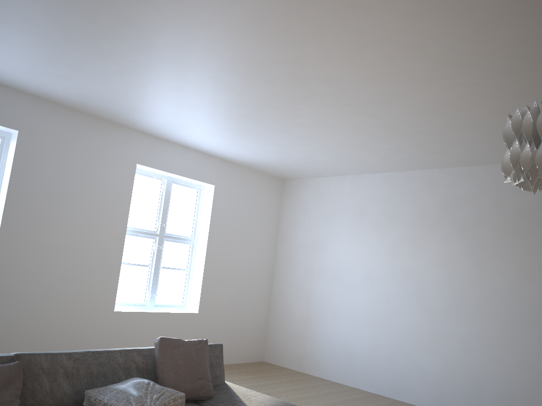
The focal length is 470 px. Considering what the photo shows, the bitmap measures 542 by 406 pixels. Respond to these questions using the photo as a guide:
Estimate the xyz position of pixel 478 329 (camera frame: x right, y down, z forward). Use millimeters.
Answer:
(2243, 1283, 5067)

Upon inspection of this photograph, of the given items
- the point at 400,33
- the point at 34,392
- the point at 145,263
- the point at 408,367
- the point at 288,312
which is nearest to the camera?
the point at 34,392

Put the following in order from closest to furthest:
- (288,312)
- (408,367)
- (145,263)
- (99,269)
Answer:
1. (99,269)
2. (408,367)
3. (145,263)
4. (288,312)

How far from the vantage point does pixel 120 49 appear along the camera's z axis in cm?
341

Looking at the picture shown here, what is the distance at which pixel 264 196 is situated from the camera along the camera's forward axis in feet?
23.3

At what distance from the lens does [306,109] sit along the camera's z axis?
4.21 metres

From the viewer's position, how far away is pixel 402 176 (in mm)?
6007

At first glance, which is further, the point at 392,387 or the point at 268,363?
the point at 268,363

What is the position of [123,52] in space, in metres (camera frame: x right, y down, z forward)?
(-1.09, -1.17, 3.46)

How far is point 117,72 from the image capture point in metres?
3.85

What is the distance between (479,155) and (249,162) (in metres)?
2.92

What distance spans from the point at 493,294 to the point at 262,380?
2844mm

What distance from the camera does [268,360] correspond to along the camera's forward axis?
22.9 feet

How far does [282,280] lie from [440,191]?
2.68 m

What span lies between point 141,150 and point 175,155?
1.60 ft

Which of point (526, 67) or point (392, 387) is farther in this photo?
point (392, 387)

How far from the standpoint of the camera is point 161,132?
5478mm

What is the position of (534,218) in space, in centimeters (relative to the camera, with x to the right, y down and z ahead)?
(275, 8, 489)

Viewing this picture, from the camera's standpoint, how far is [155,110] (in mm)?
4697

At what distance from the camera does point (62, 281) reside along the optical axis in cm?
486

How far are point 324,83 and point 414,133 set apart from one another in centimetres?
135

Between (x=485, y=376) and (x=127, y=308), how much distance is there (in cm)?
408

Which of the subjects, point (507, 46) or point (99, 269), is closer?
point (507, 46)
